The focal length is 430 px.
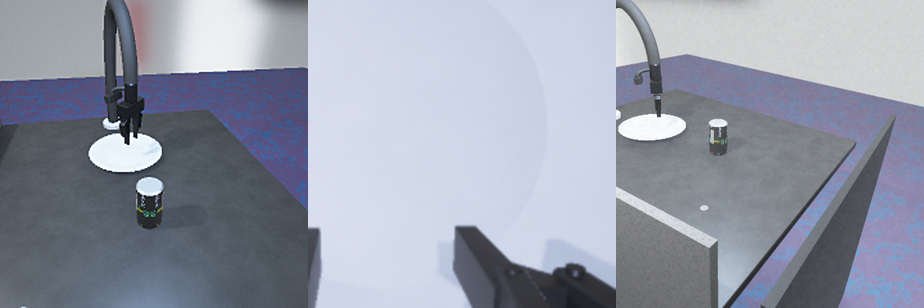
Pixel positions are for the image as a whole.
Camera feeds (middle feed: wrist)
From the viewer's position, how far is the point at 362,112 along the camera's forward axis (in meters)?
0.19

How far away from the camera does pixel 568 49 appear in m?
0.21

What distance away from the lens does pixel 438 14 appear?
19.4 cm

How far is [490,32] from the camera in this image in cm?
20.1

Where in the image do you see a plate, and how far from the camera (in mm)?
[390, 82], 194 mm

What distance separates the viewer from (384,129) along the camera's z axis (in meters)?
0.20
